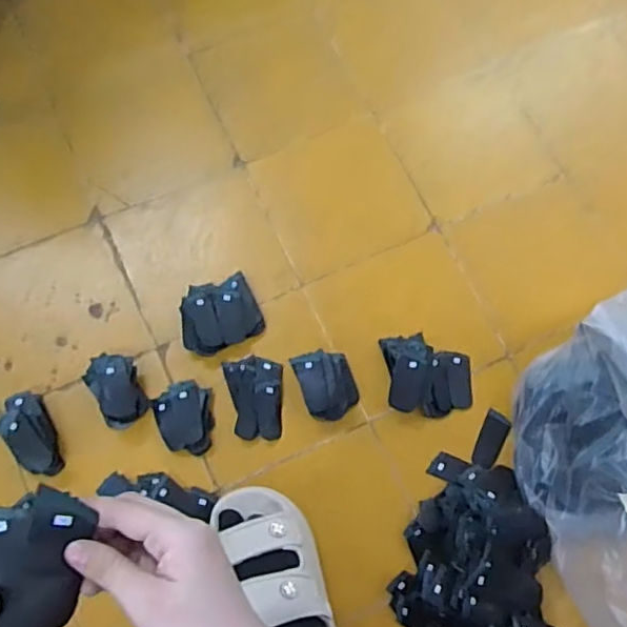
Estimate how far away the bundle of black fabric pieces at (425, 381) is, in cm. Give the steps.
Edge pixels: (384, 361), (470, 361)
Actual size: about 10.9 cm
Size in pixels = 470 - 384 = 86 px
Focal length: about 650 px
Distance = focal length * actual size / size in pixels = 650 * 10.9 / 86 = 82.4 cm
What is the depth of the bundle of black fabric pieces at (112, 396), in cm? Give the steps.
Edge pixels: (100, 354), (135, 422)
Actual size: about 9.3 cm
Size in pixels = sqrt((135 - 100)^2 + (422 - 354)^2) = 76 px
Distance = focal length * actual size / size in pixels = 650 * 9.3 / 76 = 79.5 cm
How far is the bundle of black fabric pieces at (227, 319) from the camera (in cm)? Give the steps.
Edge pixels: (181, 335), (258, 302)
Actual size: about 10.7 cm
Size in pixels = sqrt((258 - 181)^2 + (335 - 302)^2) = 84 px
Distance = focal length * actual size / size in pixels = 650 * 10.7 / 84 = 82.8 cm
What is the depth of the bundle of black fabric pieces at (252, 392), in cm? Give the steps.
Edge pixels: (252, 354), (252, 441)
Actual size: about 10.5 cm
Size in pixels = 441 - 354 = 87 px
Distance = focal length * actual size / size in pixels = 650 * 10.5 / 87 = 78.4 cm
